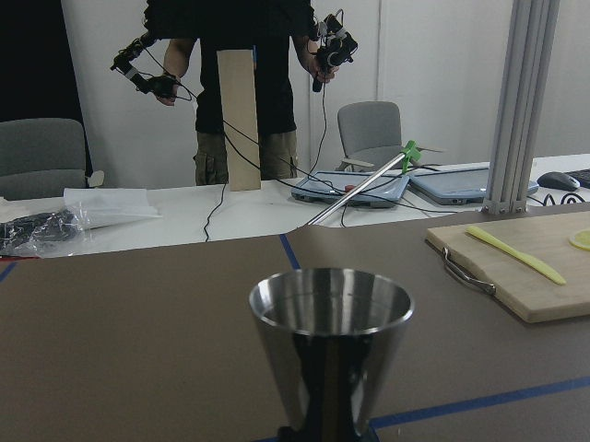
proximity winner the spot at (x=203, y=421) vs the spot at (x=417, y=22) ... the spot at (x=203, y=421)
the spot at (x=419, y=175) depth ... 1.28 meters
proximity winner the spot at (x=248, y=78) vs the spot at (x=175, y=416) ... the spot at (x=175, y=416)
distance from camera to the spot at (x=240, y=365) ... 0.41 meters
the spot at (x=549, y=332) observed depth ... 0.44 meters
real distance the spot at (x=175, y=416) to the spot at (x=549, y=332) ... 0.37 meters
